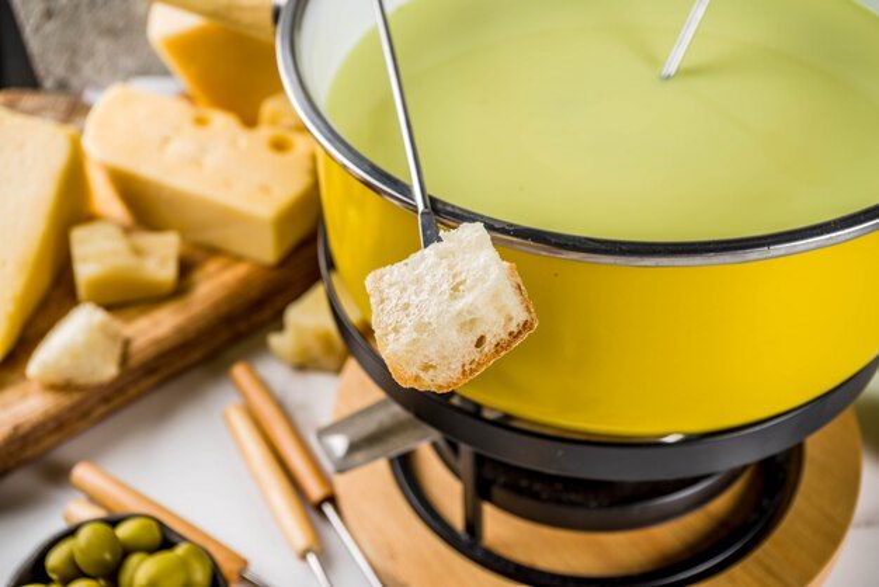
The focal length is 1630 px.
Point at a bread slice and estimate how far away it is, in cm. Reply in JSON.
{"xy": [448, 311], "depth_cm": 42.7}
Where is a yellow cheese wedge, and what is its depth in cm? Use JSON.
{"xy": [207, 173], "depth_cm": 72.5}
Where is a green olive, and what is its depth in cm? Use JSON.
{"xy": [97, 549], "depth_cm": 56.2}
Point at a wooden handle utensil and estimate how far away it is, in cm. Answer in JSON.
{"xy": [143, 504], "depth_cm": 63.8}
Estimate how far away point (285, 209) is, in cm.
71.0
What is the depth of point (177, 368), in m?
0.708
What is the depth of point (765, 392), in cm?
49.4
